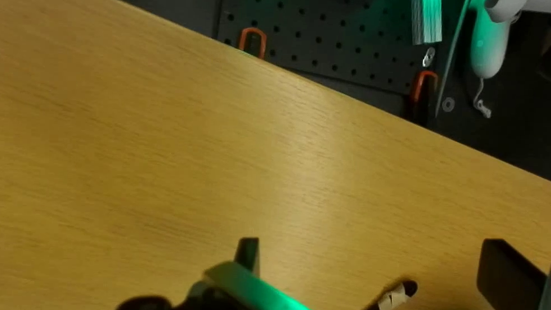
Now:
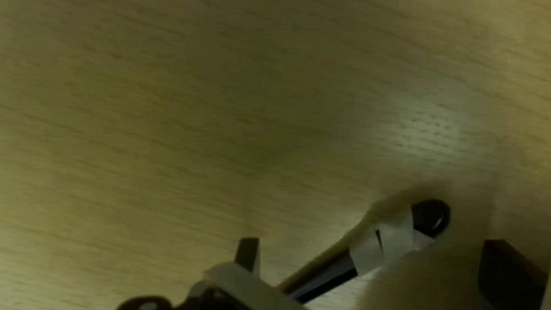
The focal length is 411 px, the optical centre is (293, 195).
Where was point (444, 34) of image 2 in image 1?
[421, 219]
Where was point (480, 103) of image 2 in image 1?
[434, 244]
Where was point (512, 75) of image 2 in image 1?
[445, 233]
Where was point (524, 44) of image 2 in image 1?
[449, 222]
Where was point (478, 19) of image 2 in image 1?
[433, 213]
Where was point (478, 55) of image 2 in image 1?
[433, 226]
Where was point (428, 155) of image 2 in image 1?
[415, 266]
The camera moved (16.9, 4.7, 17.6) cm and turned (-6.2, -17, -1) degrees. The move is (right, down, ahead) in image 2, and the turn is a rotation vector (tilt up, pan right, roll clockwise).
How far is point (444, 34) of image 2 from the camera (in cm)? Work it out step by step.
Match in image 1: (421, 219)
Lens distortion: small
Corrected for the turn = (421, 219) rotated by (6.2, 17, 1) degrees = (573, 178)
Shift in y = 178 − 34 = 144 px
Pixels from centre = 178 − 195 = -17 px
Depth = (focal length × move down − pixels from centre × move ahead) / shift = (411 × 4.7 − (-17) × 17.6) / 144 = (1931.7 − (-299.2)) / 144 = 2230.9 / 144 = 15.5 cm
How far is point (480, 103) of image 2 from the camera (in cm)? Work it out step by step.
Match in image 1: (434, 244)
Lens distortion: small
Corrected for the turn = (434, 244) rotated by (6.2, 17, 1) degrees = (588, 207)
Shift in x = 588 − 480 = 108 px
Pixels from centre = 588 − 293 = 295 px
Depth = (focal length × move right − pixels from centre × move ahead) / shift = (411 × 16.9 − 295 × 17.6) / 108 = (6945.9 − 5192) / 108 = 1753.9 / 108 = 16.2 cm
